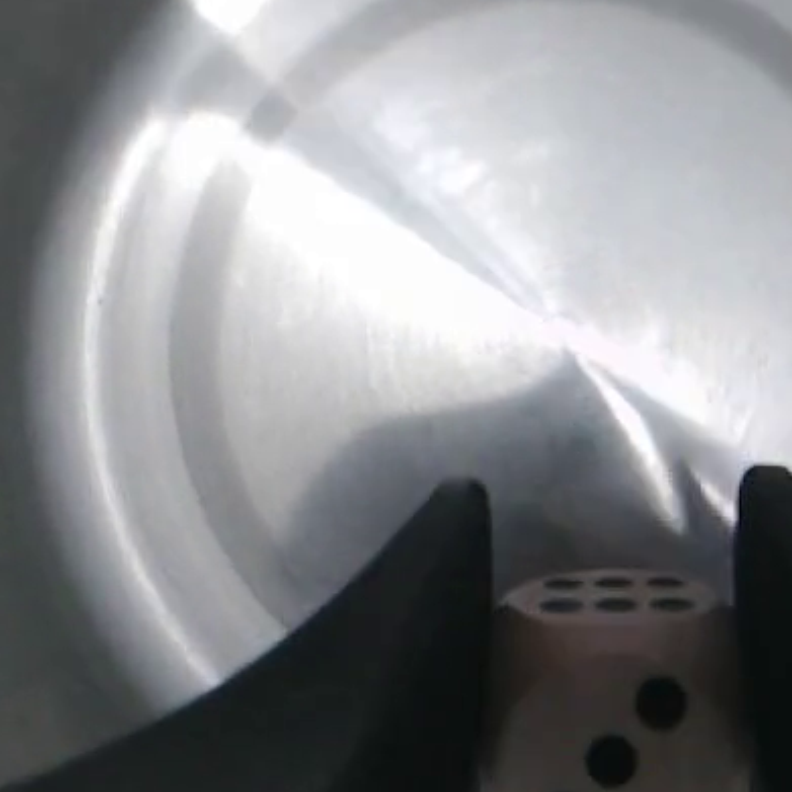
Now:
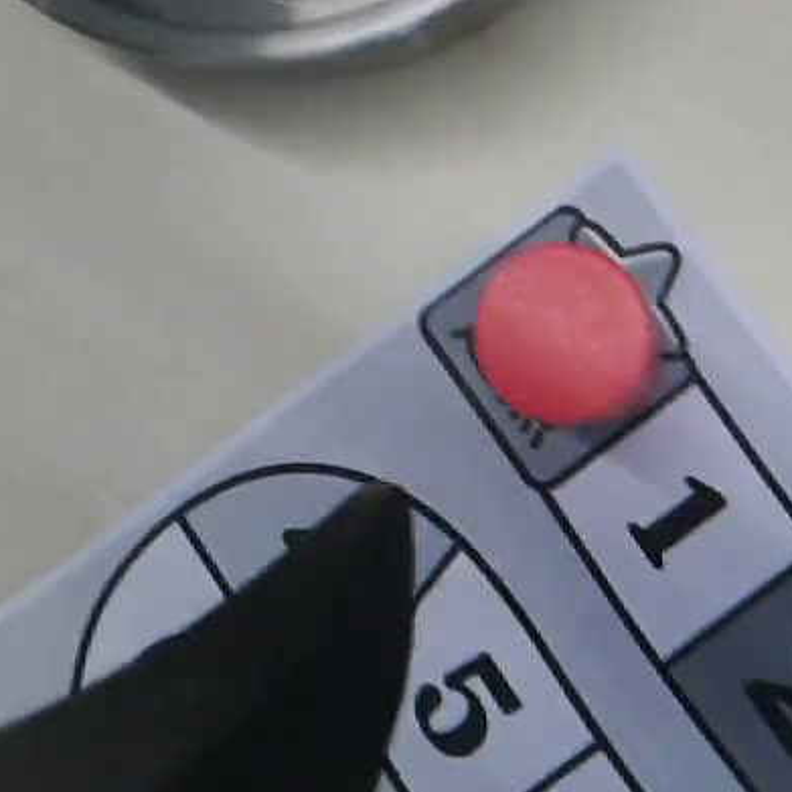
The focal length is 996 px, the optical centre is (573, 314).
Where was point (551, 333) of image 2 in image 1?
out of view
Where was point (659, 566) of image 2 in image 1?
out of view
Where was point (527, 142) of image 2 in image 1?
out of view
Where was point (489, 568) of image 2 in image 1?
out of view
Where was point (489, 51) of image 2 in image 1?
out of view
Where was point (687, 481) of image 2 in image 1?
out of view
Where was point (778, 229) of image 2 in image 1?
out of view
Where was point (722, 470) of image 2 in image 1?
out of view
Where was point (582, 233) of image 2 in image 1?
out of view
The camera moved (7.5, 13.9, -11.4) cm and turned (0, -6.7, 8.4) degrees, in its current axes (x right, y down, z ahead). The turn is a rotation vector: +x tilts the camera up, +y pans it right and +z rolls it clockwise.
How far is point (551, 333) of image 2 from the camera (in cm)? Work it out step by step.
Match in image 1: out of view, so can't triangulate
Depth ~ 18.7 cm
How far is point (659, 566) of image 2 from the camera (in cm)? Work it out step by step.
Match in image 1: out of view, so can't triangulate
Depth ~ 23.6 cm
